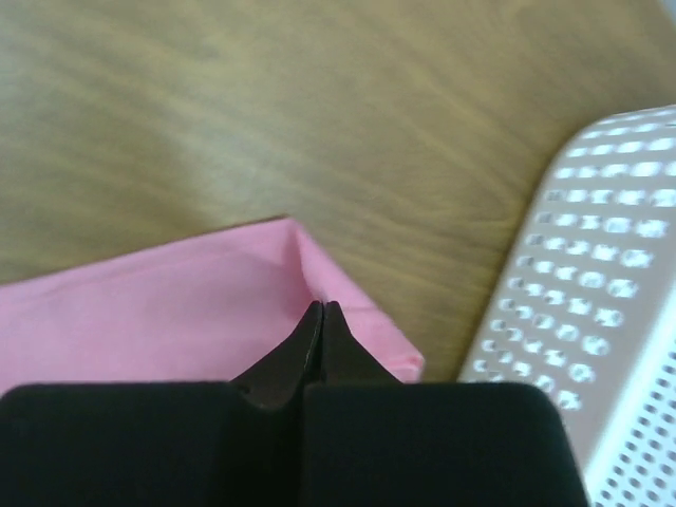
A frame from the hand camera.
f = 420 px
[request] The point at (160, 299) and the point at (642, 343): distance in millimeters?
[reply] 166 mm
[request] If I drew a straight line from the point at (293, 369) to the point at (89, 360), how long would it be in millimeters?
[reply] 94 mm
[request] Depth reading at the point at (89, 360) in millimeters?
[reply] 141 mm
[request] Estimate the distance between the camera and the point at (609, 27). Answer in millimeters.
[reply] 207 mm
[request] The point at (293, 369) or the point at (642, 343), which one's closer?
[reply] The point at (293, 369)
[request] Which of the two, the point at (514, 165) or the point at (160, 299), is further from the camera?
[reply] The point at (514, 165)
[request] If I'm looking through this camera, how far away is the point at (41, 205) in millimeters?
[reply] 124 mm
